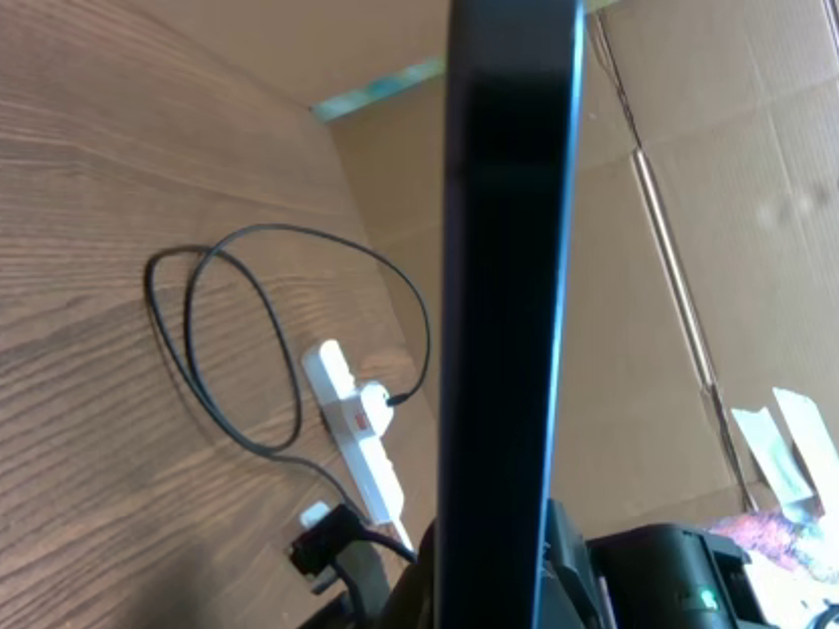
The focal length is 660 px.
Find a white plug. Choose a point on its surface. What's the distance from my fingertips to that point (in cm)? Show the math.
Where the fingertips would meet: pixel (449, 596), depth: about 9.5 cm
White plug: pixel (357, 412), depth: about 67.8 cm
Forward = object depth - fingertip depth = 67.8 - 9.5 = 58.3 cm
Right of the fingertips: about -10.0 cm
Down from the fingertips: about 1.6 cm
Straight-line distance = sqrt(forward^2 + right^2 + down^2) = sqrt(58.3^2 + (-10.0)^2 + 1.6^2) = 59.2 cm
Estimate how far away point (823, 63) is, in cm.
92.7
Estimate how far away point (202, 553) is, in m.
0.430
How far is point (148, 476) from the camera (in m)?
0.403
